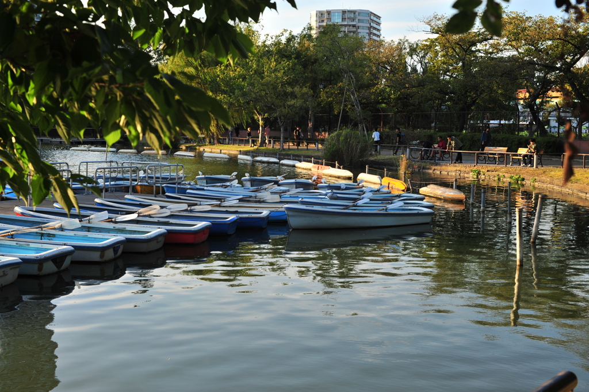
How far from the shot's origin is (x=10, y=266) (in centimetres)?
1031

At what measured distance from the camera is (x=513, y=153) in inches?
1280

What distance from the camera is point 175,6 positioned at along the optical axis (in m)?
3.48

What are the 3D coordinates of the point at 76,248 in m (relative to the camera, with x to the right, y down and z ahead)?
(-4.92, 1.18, 12.48)

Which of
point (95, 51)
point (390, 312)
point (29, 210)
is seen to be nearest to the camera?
point (95, 51)

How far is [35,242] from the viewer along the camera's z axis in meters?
11.9

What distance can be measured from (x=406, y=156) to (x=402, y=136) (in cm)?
771

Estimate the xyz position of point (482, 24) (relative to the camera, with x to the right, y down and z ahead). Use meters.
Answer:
(0.70, -0.64, 2.07)

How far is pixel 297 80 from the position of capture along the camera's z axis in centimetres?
5425

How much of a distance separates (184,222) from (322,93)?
1466 inches

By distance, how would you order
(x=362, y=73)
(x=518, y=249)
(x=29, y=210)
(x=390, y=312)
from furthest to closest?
(x=362, y=73) → (x=29, y=210) → (x=518, y=249) → (x=390, y=312)

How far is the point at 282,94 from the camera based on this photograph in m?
49.0

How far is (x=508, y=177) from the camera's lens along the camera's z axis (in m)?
30.6

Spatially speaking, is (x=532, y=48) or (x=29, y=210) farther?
(x=532, y=48)

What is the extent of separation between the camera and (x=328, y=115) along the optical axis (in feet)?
184

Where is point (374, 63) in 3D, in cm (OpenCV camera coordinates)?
(671, -1111, 4616)

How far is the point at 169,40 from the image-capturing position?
11.6ft

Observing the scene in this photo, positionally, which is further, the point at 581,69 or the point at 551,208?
the point at 581,69

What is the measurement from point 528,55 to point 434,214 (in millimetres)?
19980

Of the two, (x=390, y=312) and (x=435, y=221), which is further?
(x=435, y=221)

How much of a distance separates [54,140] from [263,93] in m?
39.3

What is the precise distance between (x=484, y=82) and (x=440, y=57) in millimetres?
6595

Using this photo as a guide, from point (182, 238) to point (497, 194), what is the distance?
16.7 m
